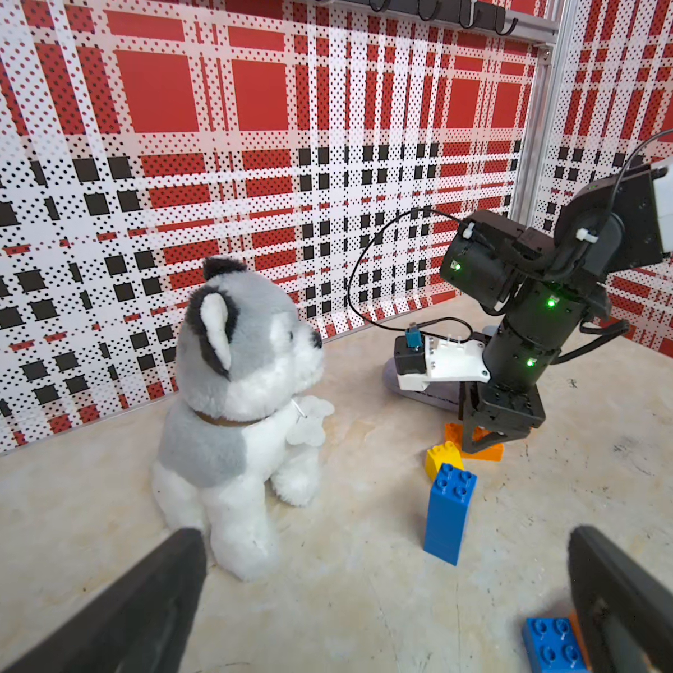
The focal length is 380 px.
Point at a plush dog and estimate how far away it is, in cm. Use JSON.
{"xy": [244, 433], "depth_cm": 30.7}
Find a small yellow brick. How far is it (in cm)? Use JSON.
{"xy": [446, 450], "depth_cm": 40.9}
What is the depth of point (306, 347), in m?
0.313
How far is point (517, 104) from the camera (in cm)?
74.1
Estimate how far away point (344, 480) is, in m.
0.408
